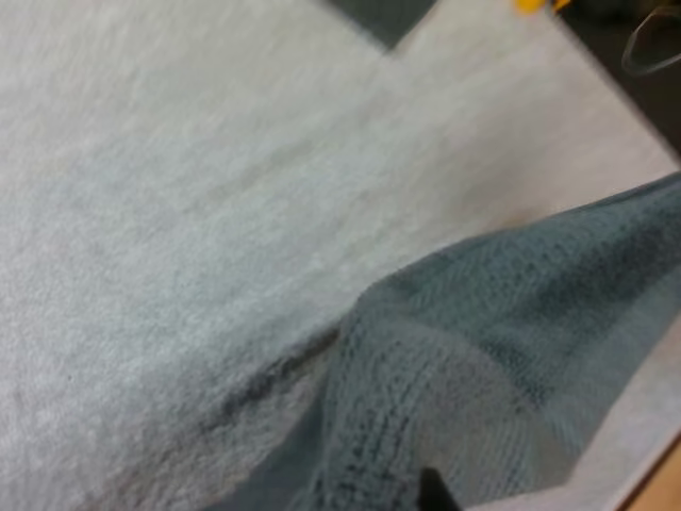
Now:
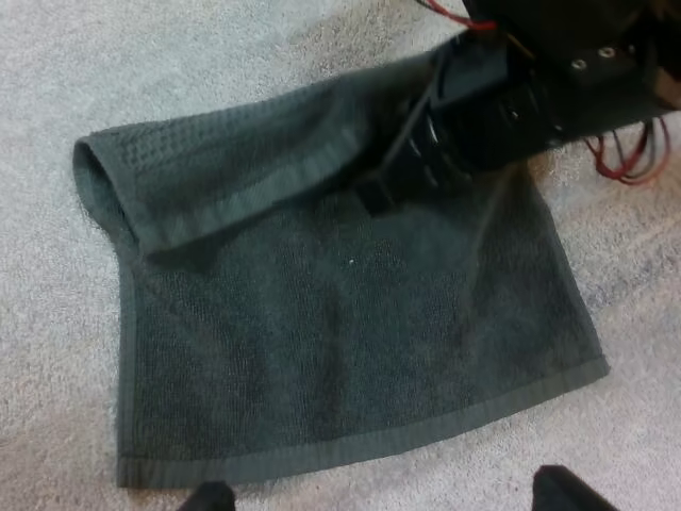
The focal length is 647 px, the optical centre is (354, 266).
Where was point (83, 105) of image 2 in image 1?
out of view
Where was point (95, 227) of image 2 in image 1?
out of view
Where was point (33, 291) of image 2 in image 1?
out of view
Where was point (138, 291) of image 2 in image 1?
out of view
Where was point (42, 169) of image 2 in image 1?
out of view
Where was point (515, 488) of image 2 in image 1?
out of view
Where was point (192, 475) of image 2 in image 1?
out of view
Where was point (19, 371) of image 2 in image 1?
out of view
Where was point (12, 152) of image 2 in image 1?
out of view
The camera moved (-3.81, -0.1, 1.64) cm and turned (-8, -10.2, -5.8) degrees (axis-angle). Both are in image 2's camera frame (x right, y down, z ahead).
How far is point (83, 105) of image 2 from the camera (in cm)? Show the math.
Same point in image 1: out of view, so can't triangulate
Depth by eye ≈ 36.2 cm
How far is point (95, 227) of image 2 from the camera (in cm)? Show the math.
Same point in image 1: out of view, so can't triangulate
Depth by eye ≈ 34.5 cm
